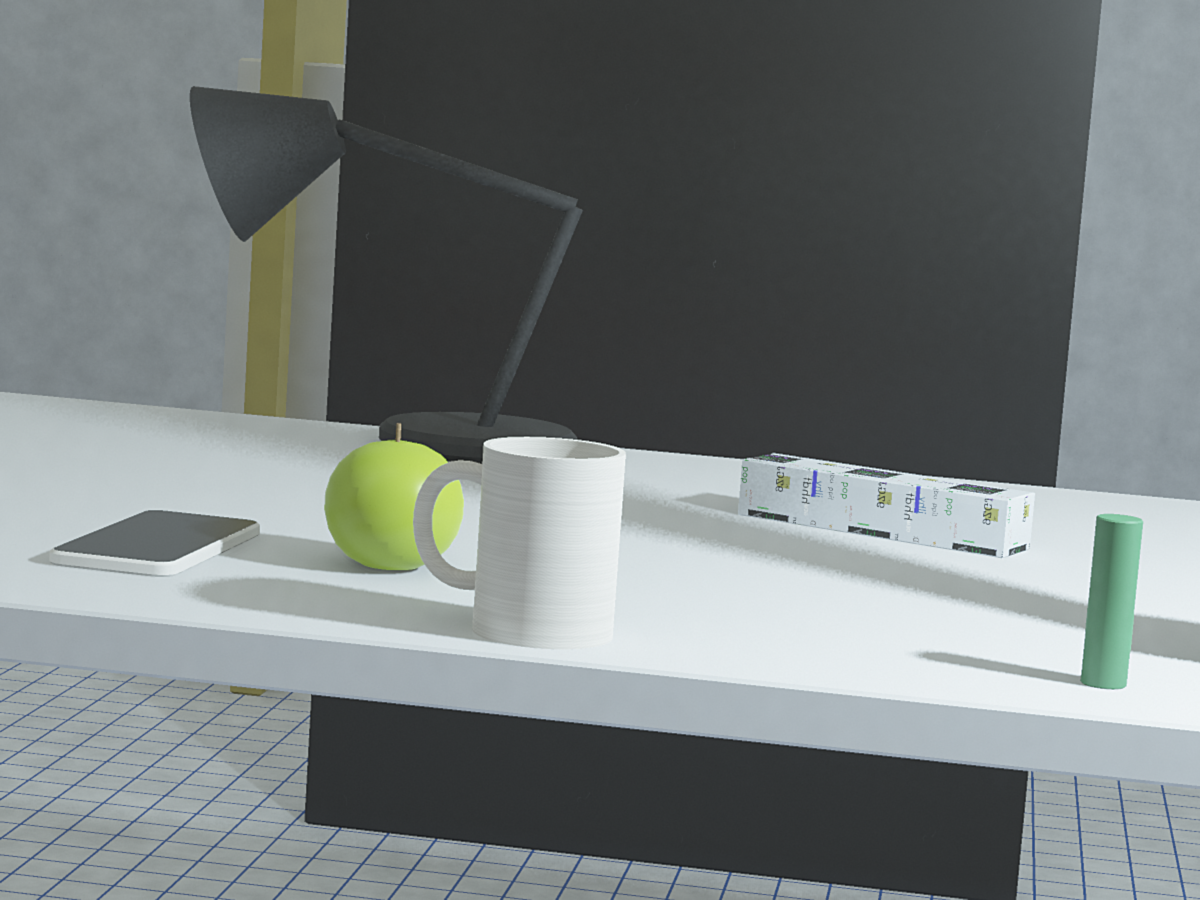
Relative to the camera, the cylinder @ (1111, 601) sits at a depth of 1.27 meters.
In terms of distance to the camera, between the spot at pixel (841, 454) and the mug @ (536, 540) the larger belongs to the spot at pixel (841, 454).
Of the phone @ (155, 543) and the box @ (887, 504), the more distant from the viewpoint is the box.
The camera depth at the spot at pixel (828, 523) is 1.68 meters.
